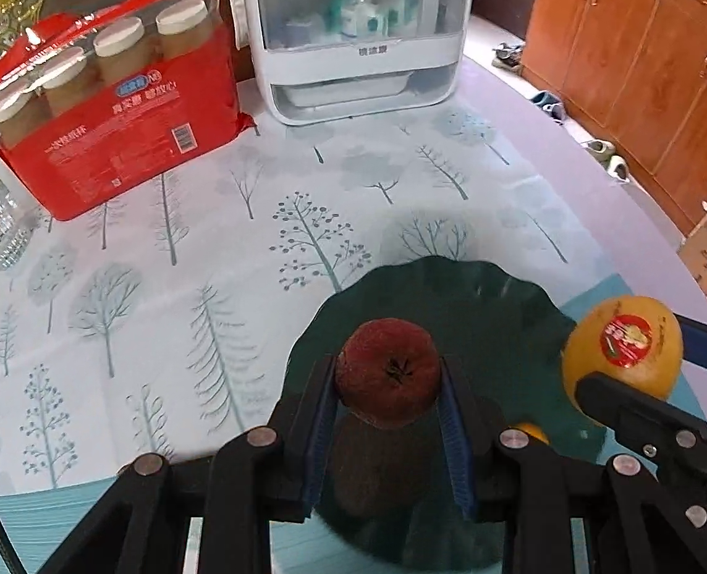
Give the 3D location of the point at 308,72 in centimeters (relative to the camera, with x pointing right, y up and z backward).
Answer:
(-5.3, 23.0, -36.2)

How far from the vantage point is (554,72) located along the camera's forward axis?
1.594 m

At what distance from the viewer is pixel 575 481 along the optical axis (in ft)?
0.211

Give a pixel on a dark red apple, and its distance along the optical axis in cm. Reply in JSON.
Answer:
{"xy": [386, 373], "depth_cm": 10.5}

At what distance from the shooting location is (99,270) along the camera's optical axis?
34.5 cm

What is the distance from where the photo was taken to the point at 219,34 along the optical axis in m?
0.321

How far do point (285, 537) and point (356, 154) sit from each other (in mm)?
381

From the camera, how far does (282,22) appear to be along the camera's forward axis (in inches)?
12.60

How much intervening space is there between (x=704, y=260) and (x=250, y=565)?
1659 mm

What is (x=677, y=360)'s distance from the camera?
0.100 meters

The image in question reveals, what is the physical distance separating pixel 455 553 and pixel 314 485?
0.194 metres

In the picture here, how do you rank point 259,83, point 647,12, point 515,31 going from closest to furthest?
1. point 259,83
2. point 647,12
3. point 515,31

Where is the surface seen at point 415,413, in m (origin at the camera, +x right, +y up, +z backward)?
(0.018, -0.037, -0.106)

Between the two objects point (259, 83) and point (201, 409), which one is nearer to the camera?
point (201, 409)

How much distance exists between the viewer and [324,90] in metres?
0.410

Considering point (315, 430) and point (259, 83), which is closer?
point (315, 430)

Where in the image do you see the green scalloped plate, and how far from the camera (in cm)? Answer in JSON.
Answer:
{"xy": [481, 309], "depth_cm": 29.6}

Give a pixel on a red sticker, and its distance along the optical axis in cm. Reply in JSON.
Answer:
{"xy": [622, 345], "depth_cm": 10.7}

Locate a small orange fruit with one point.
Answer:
(531, 432)

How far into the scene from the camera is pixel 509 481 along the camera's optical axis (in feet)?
0.224

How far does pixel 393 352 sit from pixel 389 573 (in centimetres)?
21.0
